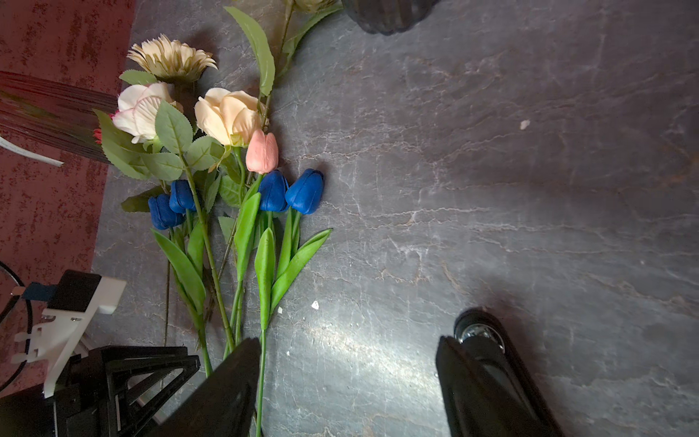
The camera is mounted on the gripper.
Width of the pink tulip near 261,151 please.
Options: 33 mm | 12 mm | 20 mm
33 mm
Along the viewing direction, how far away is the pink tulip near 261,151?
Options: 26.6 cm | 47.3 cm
26.6 cm
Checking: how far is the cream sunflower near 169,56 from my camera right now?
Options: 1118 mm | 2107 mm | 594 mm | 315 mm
315 mm
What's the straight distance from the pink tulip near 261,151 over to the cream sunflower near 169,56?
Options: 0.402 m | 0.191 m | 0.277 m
0.191 m
